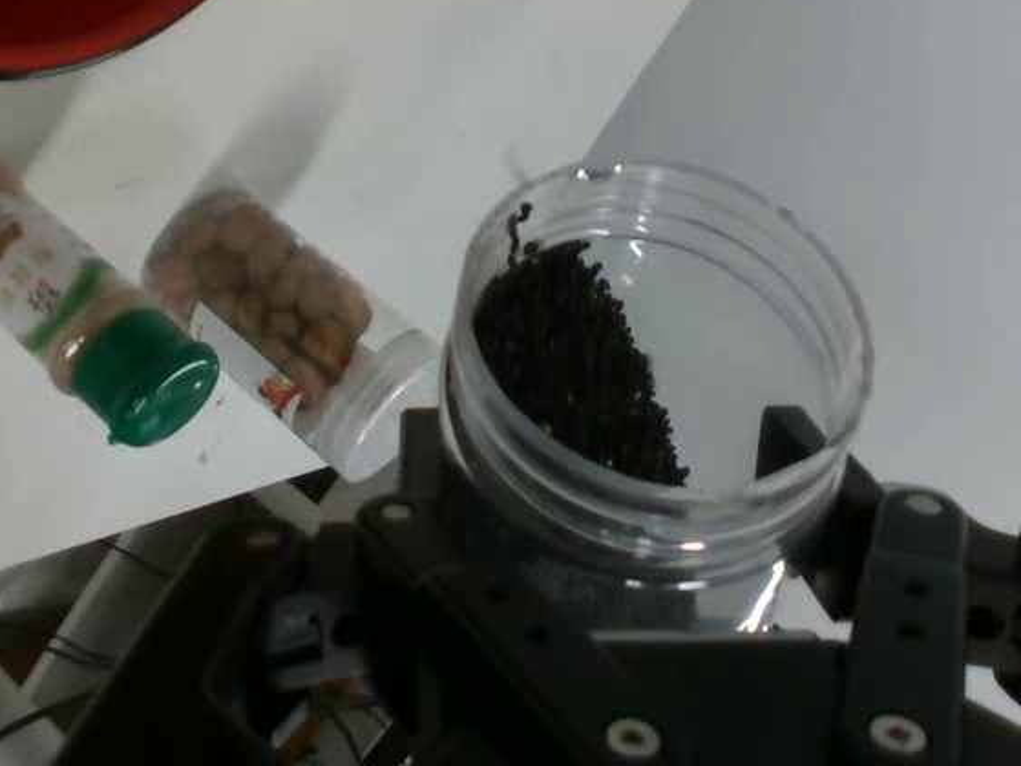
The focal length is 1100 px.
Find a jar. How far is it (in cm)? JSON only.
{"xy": [110, 350], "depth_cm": 30.6}
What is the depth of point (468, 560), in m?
0.12
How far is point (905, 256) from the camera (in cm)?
100.1
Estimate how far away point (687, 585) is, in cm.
15.6
